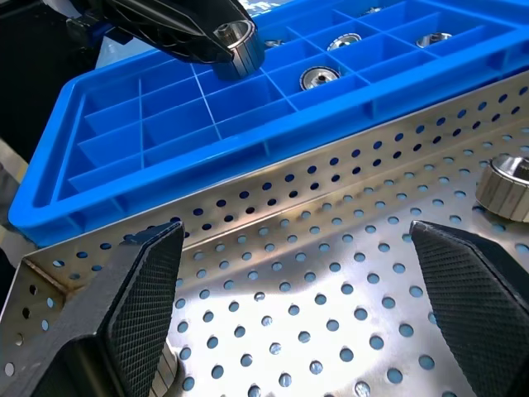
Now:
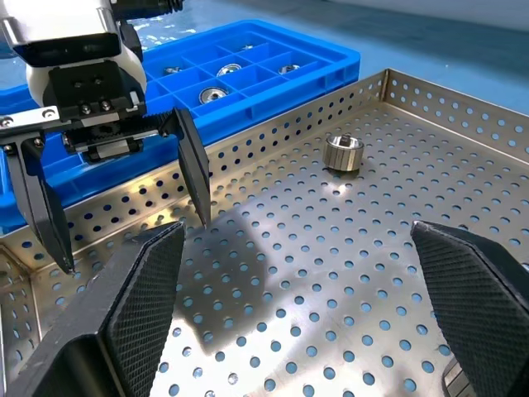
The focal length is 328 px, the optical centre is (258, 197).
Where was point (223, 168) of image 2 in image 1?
[313, 186]
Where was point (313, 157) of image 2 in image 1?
[458, 184]
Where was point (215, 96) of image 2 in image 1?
[321, 79]
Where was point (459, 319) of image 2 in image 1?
on the gripper
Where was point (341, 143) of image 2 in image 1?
[519, 172]
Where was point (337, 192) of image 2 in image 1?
hidden
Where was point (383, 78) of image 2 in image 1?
out of view
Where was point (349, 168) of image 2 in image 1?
[525, 218]
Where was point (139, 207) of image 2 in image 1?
[194, 230]
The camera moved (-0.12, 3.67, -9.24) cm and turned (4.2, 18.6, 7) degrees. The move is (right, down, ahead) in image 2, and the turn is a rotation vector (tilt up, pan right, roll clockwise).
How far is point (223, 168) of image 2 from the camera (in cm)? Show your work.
Match in image 1: (313, 186)
Lens distortion: small
With the camera's turn undone = (313, 186) rotated by (-4.2, -18.6, -7) degrees = (206, 210)
Shift in y = 210 - 168 = 42 px
Pixels from centre = 210 - 197 = 13 px
Depth = (focal length * move down - pixels from centre * move ahead) / shift = (328 * 3.67 - 13 * (-9.24)) / 42 = (1203.76 - (-120.12)) / 42 = 1323.88 / 42 = 31.5 cm
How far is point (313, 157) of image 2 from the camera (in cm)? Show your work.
Match in image 1: (458, 184)
Lens distortion: small
With the camera's turn undone = (458, 184) rotated by (-4.2, -18.6, -7) degrees = (331, 193)
Shift in y = 193 - 157 = 36 px
Pixels from centre = 193 - 197 = -4 px
Depth = (focal length * move down - pixels from centre * move ahead) / shift = (328 * 3.67 - (-4) * (-9.24)) / 36 = (1203.76 - 36.96) / 36 = 1166.8 / 36 = 32.4 cm
